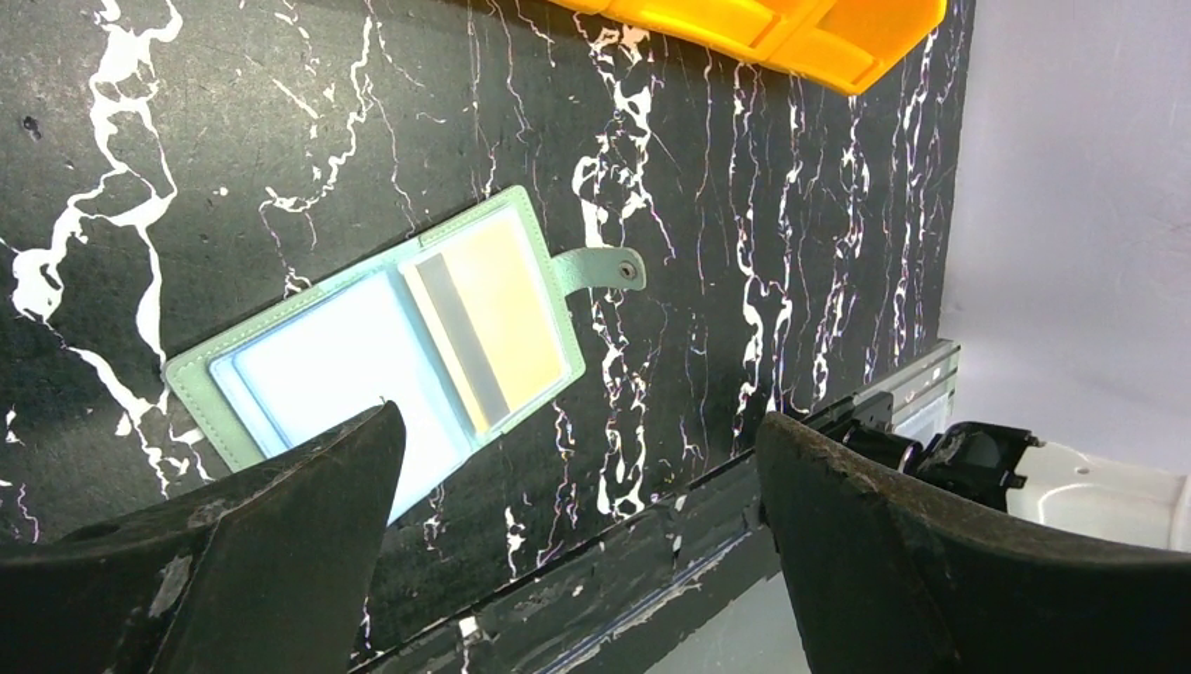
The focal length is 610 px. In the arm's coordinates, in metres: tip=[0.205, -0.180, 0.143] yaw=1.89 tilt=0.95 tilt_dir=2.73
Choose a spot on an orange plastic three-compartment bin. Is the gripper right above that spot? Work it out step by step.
Orange plastic three-compartment bin: pixel (833, 41)
Where the gripper would land: (365, 336)
Gap right in the picture ≈ 0.269 m
Gap up in the picture ≈ 0.144 m
Picture right, in the arm's axes = (cos(yaw), sin(yaw)) = (cos(1.89), sin(1.89)) = (-0.314, 0.949)
Picture up, in the arm's axes = (-sin(yaw), cos(yaw)) = (-0.949, -0.314)
Move = gap right × picture right + gap up × picture up = 0.269 × (-0.314, 0.949) + 0.144 × (-0.949, -0.314) = (-0.221, 0.210) m
New position = tip + move = (0.205, -0.180) + (-0.221, 0.210) = (-0.016, 0.030) m
Distance to move = √((-0.221)² + 0.210²) = 0.305 m
Lined up (within 0.02 m)? 0.305 ≥ 0.02, so no
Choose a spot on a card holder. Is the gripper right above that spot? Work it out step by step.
Card holder: pixel (431, 330)
Where the gripper would land: (365, 336)
Gap right in the picture ≈ 0.028 m
Gap up in the picture ≈ -0.001 m
Picture right, in the arm's axes = (cos(yaw), sin(yaw)) = (cos(1.89), sin(1.89)) = (-0.314, 0.949)
Picture up, in the arm's axes = (-sin(yaw), cos(yaw)) = (-0.949, -0.314)
Move = gap right × picture right + gap up × picture up = 0.028 × (-0.314, 0.949) + (-0.001) × (-0.949, -0.314) = (-0.008, 0.027) m
New position = tip + move = (0.205, -0.180) + (-0.008, 0.027) = (0.197, -0.153) m
Distance to move = √((-0.008)² + 0.027²) = 0.028 m
Lined up (within 0.02 m)? 0.028 ≥ 0.02, so no
